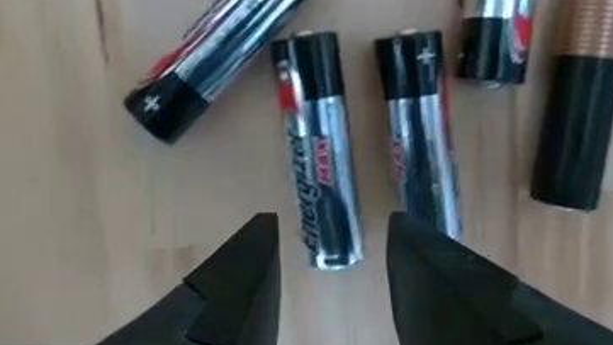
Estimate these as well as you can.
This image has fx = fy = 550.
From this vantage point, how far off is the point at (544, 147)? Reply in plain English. The point at (544, 147) sits about 4.9 inches away.
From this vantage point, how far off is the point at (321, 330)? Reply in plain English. The point at (321, 330) sits about 5.1 inches away.
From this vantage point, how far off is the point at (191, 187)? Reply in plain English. The point at (191, 187) sits about 4.8 inches away.
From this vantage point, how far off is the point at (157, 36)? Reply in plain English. The point at (157, 36) sits about 4.6 inches away.
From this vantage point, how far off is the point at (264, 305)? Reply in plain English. The point at (264, 305) sits about 3.1 inches away.
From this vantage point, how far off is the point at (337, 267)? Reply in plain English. The point at (337, 267) sits about 4.5 inches away.
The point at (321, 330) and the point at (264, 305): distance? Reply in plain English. Just about 2.1 inches.
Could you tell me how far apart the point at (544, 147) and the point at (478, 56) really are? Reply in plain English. The distance is about 1.0 inches.
